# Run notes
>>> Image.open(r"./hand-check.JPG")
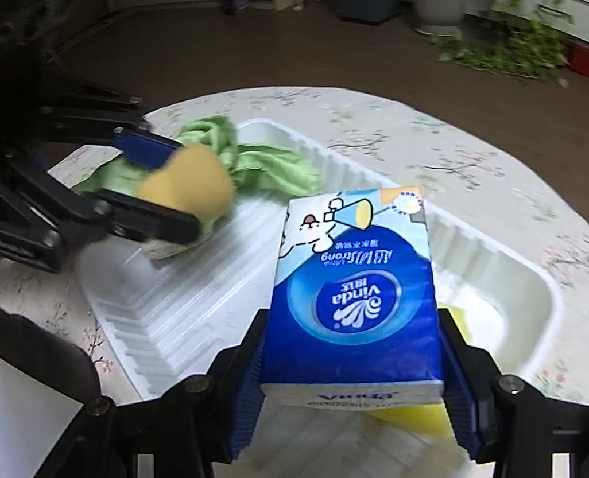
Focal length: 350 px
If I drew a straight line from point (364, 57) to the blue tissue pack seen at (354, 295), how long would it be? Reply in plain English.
The straight-line distance between point (364, 57) and the blue tissue pack seen at (354, 295) is 59.6in.
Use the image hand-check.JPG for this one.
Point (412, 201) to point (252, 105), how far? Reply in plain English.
The estimated distance from point (252, 105) to point (412, 201) is 11.3in.
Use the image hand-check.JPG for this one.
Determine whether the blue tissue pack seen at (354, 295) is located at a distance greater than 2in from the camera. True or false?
true
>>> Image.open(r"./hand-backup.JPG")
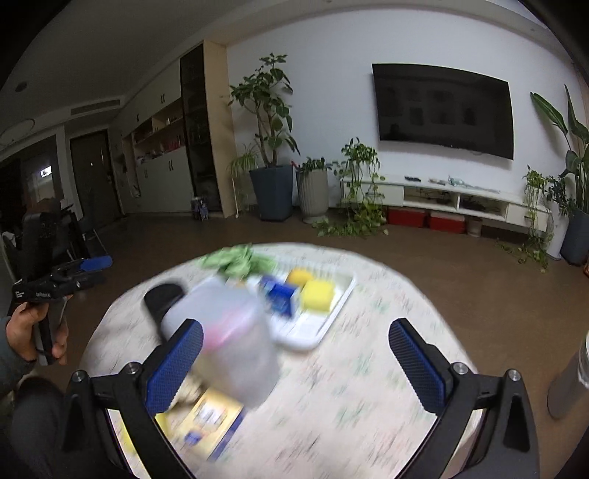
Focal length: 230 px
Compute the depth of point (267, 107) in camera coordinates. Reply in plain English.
From the lens, point (267, 107) is about 74.8in away.
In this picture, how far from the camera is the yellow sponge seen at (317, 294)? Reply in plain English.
The yellow sponge seen at (317, 294) sits 15.0in from the camera.
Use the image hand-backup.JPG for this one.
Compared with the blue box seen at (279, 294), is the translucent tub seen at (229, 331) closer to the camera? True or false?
true
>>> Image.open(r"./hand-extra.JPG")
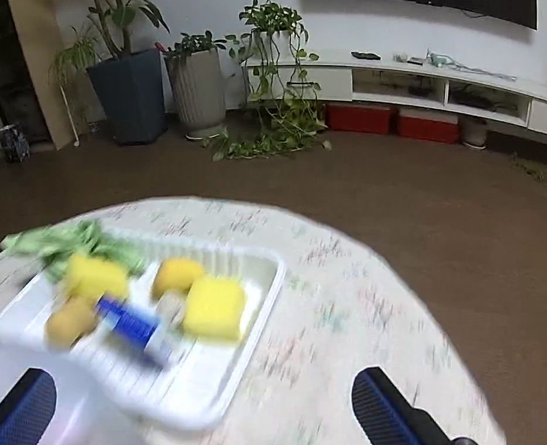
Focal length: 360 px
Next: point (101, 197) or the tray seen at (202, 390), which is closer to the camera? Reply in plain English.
Between point (101, 197) and the tray seen at (202, 390), the one more in the foreground is the tray seen at (202, 390).
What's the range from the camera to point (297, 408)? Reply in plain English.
By my estimate, point (297, 408) is 10.2in from the camera.
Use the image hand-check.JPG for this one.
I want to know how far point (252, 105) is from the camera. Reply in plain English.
Point (252, 105) lies at roughly 14.2in from the camera.
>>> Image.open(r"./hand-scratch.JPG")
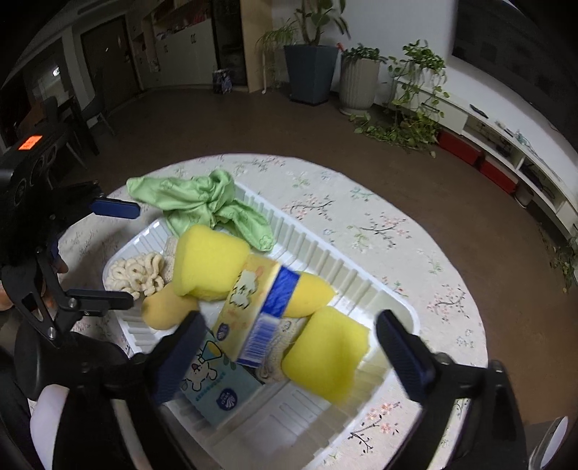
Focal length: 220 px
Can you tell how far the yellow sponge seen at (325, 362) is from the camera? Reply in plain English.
Along the camera's viewing axis, the yellow sponge seen at (325, 362) is 5.7in out.
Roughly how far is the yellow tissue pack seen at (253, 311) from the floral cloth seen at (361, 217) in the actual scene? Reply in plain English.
The distance separating the yellow tissue pack seen at (253, 311) and the floral cloth seen at (361, 217) is roughly 6.9in.
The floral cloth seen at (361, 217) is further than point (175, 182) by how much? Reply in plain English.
The depth gap between point (175, 182) and the farther floral cloth seen at (361, 217) is 2.7in.
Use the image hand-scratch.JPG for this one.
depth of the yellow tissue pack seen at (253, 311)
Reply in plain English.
The distance from the camera to the yellow tissue pack seen at (253, 311) is 5.4in.
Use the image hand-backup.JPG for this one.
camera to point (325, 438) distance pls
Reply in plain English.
In camera coordinates, point (325, 438) has a depth of 7.3in.
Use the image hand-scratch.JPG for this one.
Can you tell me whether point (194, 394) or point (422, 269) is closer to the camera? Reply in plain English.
Comparing point (194, 394) with point (422, 269), the nearer to the camera is point (194, 394).
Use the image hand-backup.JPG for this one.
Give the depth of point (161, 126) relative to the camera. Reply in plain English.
In camera coordinates, point (161, 126) has a depth of 102.1in.
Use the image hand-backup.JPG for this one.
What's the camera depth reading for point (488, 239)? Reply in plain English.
The camera sees point (488, 239) at a depth of 57.7in.
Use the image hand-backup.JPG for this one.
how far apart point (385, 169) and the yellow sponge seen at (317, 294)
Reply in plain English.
The segment joining point (385, 169) and the yellow sponge seen at (317, 294) has a length of 74.1in.
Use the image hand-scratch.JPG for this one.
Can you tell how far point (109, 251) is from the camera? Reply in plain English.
Relative to the camera, point (109, 251) sits at a depth of 9.1in.
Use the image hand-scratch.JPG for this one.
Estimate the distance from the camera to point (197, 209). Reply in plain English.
Relative to the camera, point (197, 209) sits at a depth of 7.7in.
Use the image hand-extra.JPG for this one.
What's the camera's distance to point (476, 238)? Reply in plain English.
Relative to the camera, point (476, 238) sits at a depth of 45.9in.
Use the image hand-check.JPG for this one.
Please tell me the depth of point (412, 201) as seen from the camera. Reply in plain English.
Measured from the camera, point (412, 201) is 4.7in away.
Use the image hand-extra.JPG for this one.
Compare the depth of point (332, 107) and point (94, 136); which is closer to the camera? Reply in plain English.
The nearer to the camera, of point (332, 107) and point (94, 136), is point (332, 107).
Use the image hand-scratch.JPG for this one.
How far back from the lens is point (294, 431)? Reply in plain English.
The depth of point (294, 431) is 5.3in.
